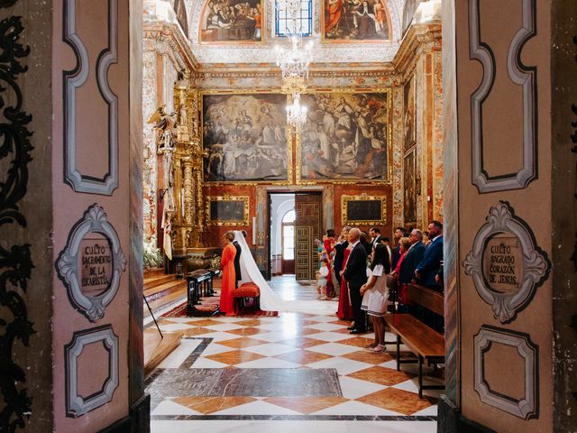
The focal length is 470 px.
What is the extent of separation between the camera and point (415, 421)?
4.20 meters

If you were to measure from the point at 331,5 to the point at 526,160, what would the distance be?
57.9ft

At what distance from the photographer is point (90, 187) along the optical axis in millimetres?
3092

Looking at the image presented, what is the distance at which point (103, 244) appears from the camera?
3.21 metres

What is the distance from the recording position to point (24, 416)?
2713 mm

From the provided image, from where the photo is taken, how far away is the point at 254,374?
222 inches

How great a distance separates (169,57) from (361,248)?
10.5 meters

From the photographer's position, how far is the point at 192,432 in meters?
3.98

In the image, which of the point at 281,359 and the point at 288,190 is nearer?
the point at 281,359

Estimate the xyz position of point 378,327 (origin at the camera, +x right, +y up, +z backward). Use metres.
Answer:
(1.29, -1.59, -6.82)

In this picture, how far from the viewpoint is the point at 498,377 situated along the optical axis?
3.09 metres

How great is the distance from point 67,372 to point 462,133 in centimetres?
309

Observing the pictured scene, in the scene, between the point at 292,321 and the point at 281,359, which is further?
the point at 292,321

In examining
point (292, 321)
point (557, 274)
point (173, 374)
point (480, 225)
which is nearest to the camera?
point (557, 274)

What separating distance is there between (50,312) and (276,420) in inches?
91.8

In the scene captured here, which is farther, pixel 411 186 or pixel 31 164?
pixel 411 186

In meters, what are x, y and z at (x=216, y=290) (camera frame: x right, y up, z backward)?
(-2.21, -2.27, -14.66)

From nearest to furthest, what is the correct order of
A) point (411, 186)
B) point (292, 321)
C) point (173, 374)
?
point (173, 374) → point (292, 321) → point (411, 186)

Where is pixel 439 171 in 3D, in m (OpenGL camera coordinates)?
(4.53, 1.34, -14.26)

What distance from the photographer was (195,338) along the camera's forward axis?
768 centimetres

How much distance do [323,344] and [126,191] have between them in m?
4.66

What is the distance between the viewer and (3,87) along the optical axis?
8.96ft

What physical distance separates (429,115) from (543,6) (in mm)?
12187
